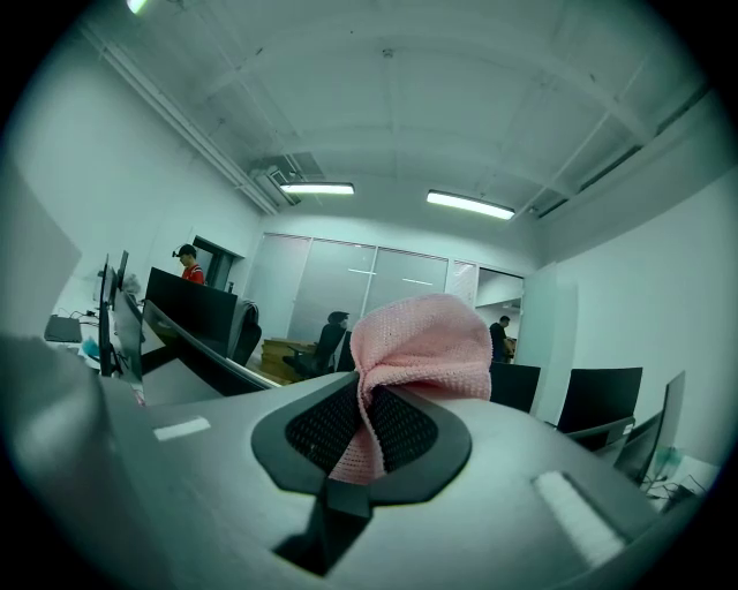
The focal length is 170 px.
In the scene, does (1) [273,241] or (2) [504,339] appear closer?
(2) [504,339]

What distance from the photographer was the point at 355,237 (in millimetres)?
2833

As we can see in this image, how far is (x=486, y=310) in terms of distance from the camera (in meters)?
2.439

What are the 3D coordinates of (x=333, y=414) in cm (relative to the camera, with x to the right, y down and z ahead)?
(-1.9, 6.6, 7.8)

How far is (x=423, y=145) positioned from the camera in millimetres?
1799

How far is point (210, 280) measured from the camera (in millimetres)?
2646

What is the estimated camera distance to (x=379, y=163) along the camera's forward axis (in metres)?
2.476

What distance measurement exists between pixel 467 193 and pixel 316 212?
2.769 m

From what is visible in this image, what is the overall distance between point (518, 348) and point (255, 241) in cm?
509.1

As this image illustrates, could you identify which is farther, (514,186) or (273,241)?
(273,241)

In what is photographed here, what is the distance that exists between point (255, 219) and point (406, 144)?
308.1cm

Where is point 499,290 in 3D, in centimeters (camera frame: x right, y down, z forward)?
(210.8, 4.4, 242.3)

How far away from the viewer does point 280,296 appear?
9.220ft

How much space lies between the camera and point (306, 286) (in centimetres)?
278.4

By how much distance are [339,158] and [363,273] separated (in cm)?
201.4

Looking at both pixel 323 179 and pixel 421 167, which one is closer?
pixel 421 167

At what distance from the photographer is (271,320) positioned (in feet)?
9.052
